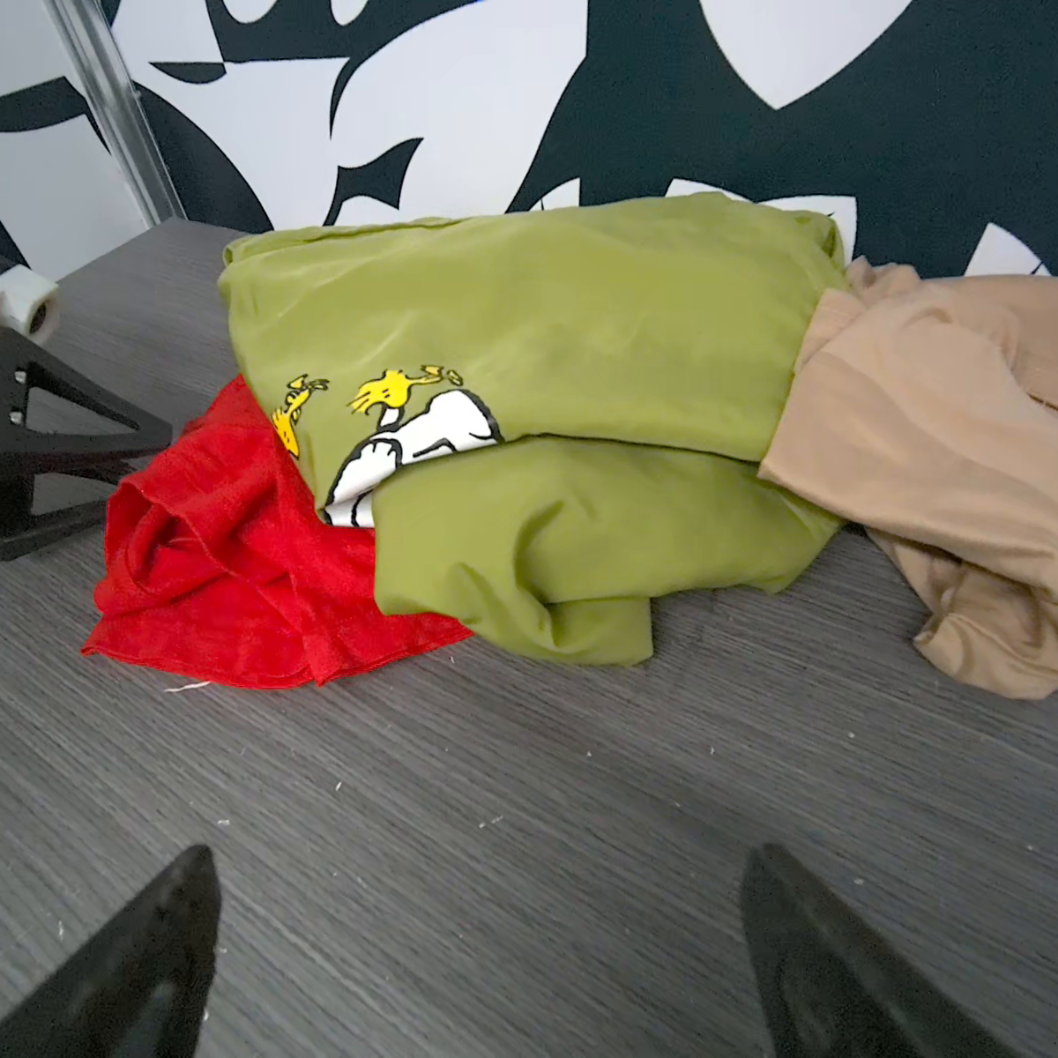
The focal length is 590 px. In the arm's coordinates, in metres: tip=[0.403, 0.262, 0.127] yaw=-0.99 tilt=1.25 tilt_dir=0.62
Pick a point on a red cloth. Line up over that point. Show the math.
Red cloth: pixel (233, 597)
Going straight down, the gripper lands at: (528, 1002)
Offset right in the image ≈ -0.130 m
Offset up in the image ≈ 0.146 m
Image right, in the arm's axes = (cos(yaw), sin(yaw)) = (cos(-0.99), sin(-0.99)) = (0.549, -0.836)
Image up, in the arm's axes = (-sin(yaw), cos(yaw)) = (0.836, 0.549)
Move = offset right × image right + offset up × image up = -0.130 × (0.549, -0.836) + 0.146 × (0.836, 0.549) = (0.051, 0.189) m
Target = tip + move = (0.403, 0.262) + (0.051, 0.189) = (0.454, 0.451) m
Length of the move = √(0.051² + 0.189²) = 0.196 m
Lined up before the move (within 0.02 m)? 0.196 ≥ 0.02, so no
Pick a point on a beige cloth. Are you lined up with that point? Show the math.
Beige cloth: pixel (956, 391)
Going straight down, the gripper lands at: (528, 1002)
Offset right in the image ≈ 0.179 m
Offset up in the image ≈ 0.163 m
Image right, in the arm's axes = (cos(yaw), sin(yaw)) = (cos(-0.99), sin(-0.99)) = (0.549, -0.836)
Image up, in the arm's axes = (-sin(yaw), cos(yaw)) = (0.836, 0.549)
Move = offset right × image right + offset up × image up = 0.179 × (0.549, -0.836) + 0.163 × (0.836, 0.549) = (0.235, -0.060) m
Target = tip + move = (0.403, 0.262) + (0.235, -0.060) = (0.638, 0.202) m
Length of the move = √(0.235² + (-0.060)²) = 0.243 m
Lined up (within 0.02 m)? 0.243 ≥ 0.02, so no
